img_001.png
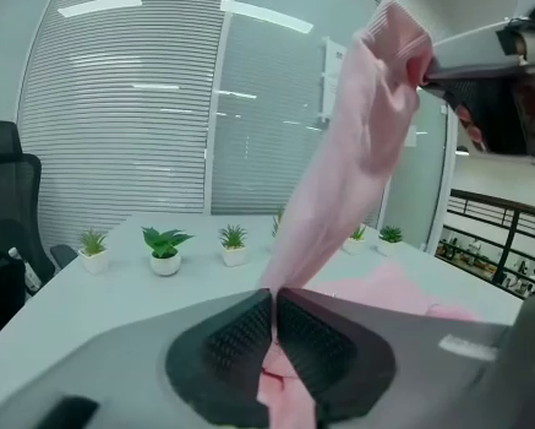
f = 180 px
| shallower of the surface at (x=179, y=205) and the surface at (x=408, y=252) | The surface at (x=408, y=252) |
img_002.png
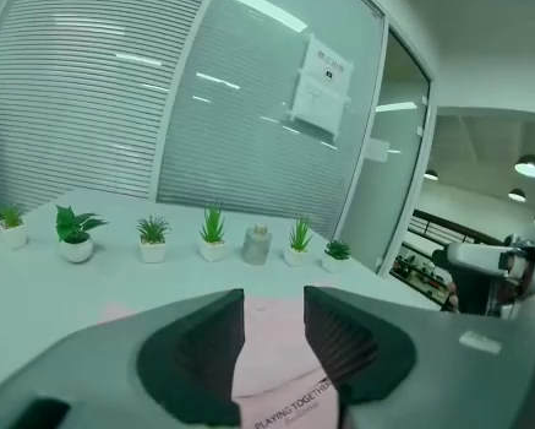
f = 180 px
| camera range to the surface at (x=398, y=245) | 1699 mm |
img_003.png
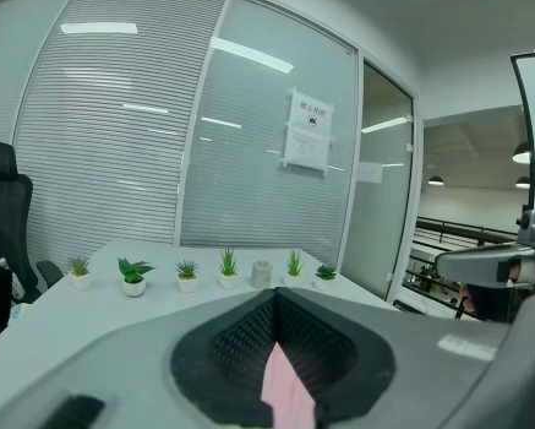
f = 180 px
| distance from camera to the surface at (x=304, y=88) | 1023 mm |
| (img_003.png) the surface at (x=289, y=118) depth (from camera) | 1012 mm |
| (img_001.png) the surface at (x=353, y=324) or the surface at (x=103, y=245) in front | The surface at (x=353, y=324) |
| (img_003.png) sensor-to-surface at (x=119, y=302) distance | 380 mm |
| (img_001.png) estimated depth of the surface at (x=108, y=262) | 329 mm |
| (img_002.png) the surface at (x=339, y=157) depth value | 1039 mm |
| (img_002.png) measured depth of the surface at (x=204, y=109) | 672 mm |
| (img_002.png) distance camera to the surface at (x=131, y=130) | 582 mm |
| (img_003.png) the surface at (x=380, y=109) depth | 1407 mm |
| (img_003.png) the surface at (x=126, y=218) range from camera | 794 mm |
